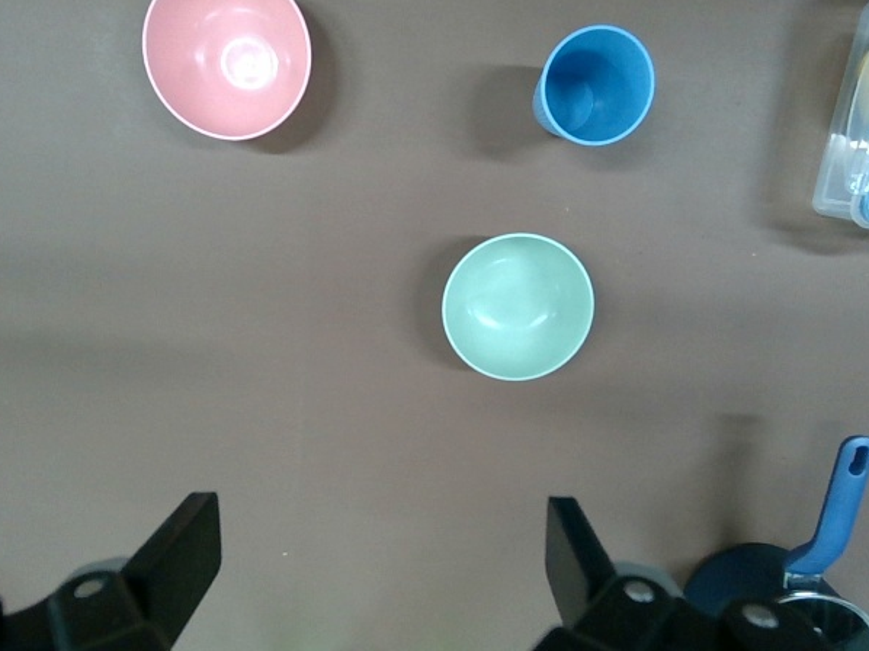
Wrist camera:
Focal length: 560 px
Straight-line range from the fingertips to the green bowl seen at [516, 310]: 400 mm.
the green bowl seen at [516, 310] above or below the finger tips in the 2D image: Above.
